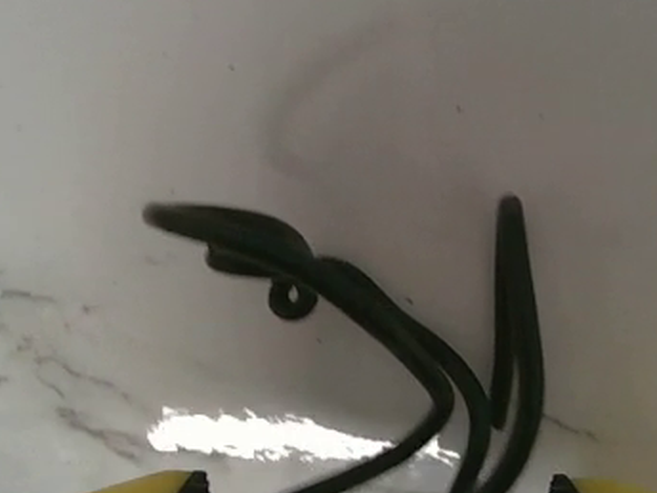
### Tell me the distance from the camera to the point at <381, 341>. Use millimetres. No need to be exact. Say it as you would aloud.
one hundred three millimetres

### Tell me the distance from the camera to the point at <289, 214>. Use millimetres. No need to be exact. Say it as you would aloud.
one hundred three millimetres

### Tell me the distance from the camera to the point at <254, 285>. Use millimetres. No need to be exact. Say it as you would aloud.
one hundred seven millimetres

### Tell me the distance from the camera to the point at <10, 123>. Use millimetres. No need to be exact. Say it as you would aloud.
one hundred twelve millimetres

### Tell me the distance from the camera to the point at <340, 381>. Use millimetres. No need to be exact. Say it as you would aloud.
one hundred seven millimetres

